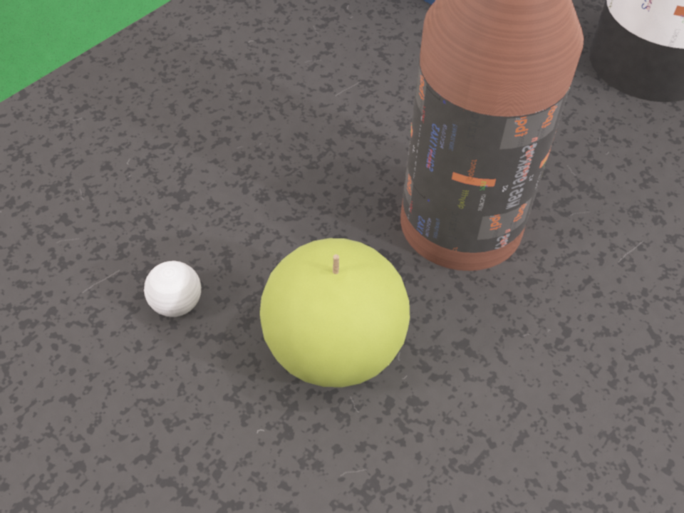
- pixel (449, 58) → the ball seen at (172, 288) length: 15.9 cm.
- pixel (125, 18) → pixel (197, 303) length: 170.2 cm.
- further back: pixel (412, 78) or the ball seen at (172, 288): Pixel (412, 78).
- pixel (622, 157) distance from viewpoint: 45.2 cm.
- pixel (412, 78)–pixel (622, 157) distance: 13.3 cm.
